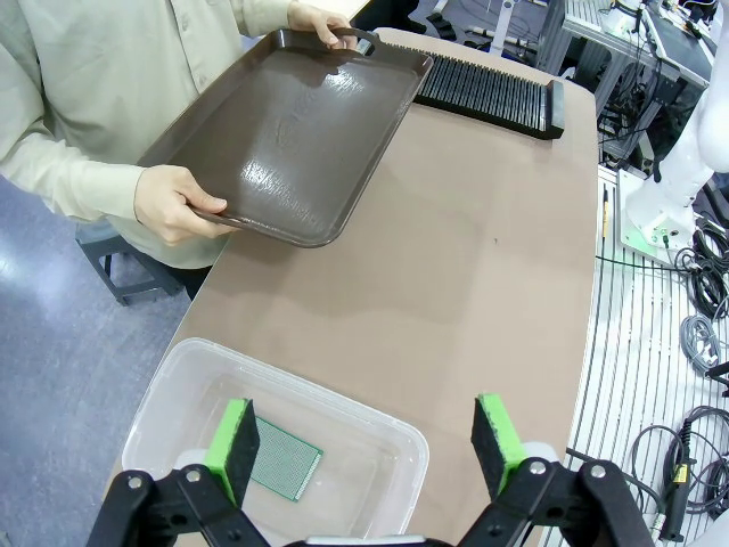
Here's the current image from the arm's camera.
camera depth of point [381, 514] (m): 0.455
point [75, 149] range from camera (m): 0.418
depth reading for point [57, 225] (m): 1.698
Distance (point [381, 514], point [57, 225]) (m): 2.115
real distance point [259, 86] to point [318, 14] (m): 0.158
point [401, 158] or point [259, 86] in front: point [259, 86]
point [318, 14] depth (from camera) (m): 0.566
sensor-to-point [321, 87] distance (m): 0.561
